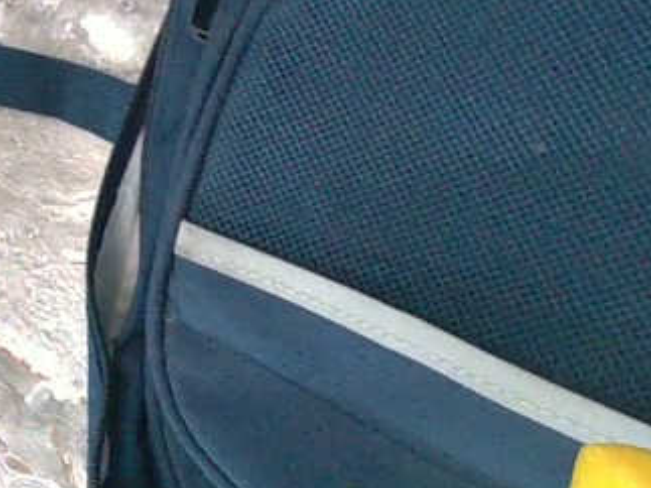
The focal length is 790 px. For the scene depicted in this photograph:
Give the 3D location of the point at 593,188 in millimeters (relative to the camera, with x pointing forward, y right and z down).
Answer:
(175, 57, -12)

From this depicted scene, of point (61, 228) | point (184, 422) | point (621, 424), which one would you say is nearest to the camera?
point (621, 424)

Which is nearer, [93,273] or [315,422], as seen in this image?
[315,422]

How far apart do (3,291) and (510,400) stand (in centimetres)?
22.6

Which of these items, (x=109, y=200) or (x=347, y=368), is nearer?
(x=347, y=368)

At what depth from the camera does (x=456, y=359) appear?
6.87 inches

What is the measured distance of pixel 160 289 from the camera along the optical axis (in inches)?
8.44

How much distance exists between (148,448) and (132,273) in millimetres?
57

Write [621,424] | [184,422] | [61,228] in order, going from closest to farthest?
[621,424]
[184,422]
[61,228]

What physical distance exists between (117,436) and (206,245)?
0.071 meters

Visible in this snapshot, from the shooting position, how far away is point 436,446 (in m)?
0.178

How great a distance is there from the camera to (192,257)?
21.1 centimetres

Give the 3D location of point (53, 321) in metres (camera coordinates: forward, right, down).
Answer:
(0.304, -0.107, 0.031)

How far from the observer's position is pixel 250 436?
0.654ft

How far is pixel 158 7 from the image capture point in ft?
0.975

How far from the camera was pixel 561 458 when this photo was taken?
0.165 m

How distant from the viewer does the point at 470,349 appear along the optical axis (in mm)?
173

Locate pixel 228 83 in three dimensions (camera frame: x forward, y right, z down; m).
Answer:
(0.212, -0.027, -0.044)

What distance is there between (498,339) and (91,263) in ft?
0.461

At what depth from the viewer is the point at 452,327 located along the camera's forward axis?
183 mm

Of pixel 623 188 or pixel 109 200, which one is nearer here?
pixel 623 188

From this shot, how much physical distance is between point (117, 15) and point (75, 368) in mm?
140
